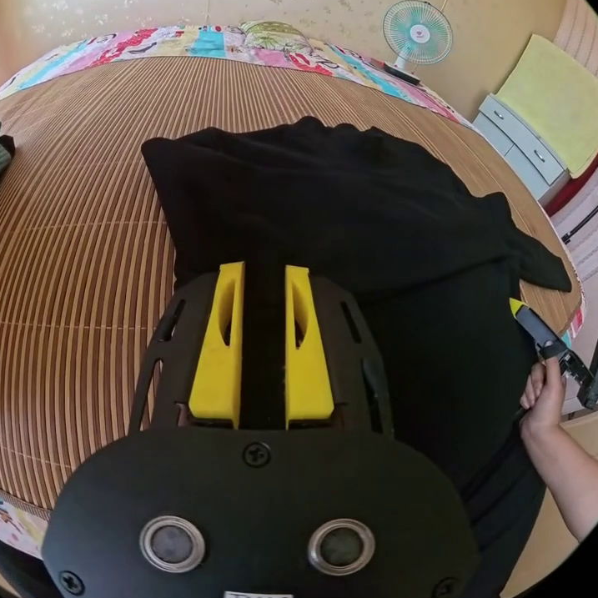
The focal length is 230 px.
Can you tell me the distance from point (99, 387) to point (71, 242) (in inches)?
5.51

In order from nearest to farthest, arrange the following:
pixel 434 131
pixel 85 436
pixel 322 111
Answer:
pixel 85 436
pixel 322 111
pixel 434 131

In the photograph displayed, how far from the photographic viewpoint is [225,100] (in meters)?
0.320

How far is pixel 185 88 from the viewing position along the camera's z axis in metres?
0.309

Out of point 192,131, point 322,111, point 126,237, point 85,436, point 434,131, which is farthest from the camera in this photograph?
point 434,131

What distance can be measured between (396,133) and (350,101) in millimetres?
158

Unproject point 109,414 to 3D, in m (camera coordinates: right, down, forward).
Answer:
(-0.128, 0.086, 0.120)

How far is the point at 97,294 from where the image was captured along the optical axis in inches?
5.77

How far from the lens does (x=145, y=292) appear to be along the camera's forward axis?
16.3 centimetres

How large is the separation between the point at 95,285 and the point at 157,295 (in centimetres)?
5.9

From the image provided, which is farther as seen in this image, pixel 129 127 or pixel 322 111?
pixel 322 111

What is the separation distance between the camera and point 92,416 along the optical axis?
114 millimetres

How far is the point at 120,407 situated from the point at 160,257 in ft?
0.413

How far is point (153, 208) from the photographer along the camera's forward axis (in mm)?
193

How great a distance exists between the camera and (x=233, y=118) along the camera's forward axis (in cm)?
29.7

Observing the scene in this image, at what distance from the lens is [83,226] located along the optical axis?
0.521 ft

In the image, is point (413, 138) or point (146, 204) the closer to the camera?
point (146, 204)

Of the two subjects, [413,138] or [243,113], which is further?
[413,138]

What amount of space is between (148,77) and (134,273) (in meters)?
0.528

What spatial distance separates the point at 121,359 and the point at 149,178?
0.195 meters

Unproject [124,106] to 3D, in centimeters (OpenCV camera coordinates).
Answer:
(-29.7, -33.2, 24.3)

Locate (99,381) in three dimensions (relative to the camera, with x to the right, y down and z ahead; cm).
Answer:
(-13.9, 6.5, 12.5)

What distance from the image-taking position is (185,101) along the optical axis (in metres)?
0.289
